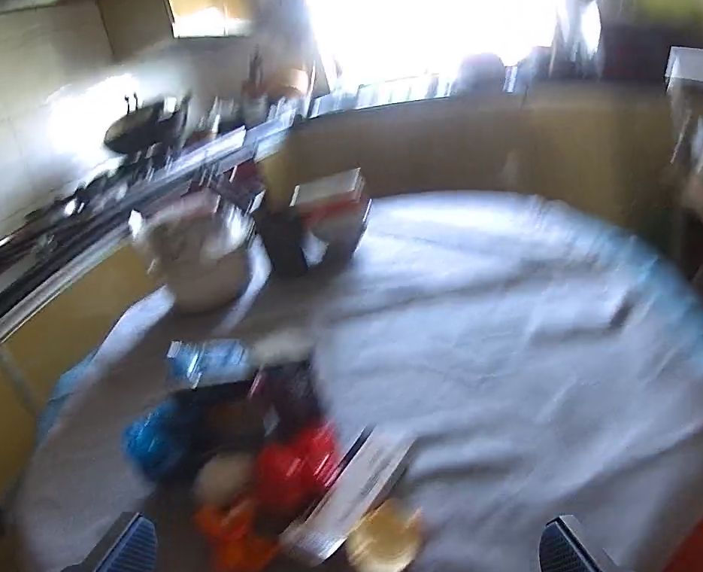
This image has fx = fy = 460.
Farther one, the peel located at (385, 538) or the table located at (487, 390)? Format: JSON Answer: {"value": "table"}
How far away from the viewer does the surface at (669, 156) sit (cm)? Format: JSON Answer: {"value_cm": 134.2}
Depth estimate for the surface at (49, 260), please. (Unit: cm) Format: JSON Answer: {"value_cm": 70.9}
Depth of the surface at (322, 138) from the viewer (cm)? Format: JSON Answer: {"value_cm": 173.5}
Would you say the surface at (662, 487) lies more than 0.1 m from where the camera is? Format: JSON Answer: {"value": true}
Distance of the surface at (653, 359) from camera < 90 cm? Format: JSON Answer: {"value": true}
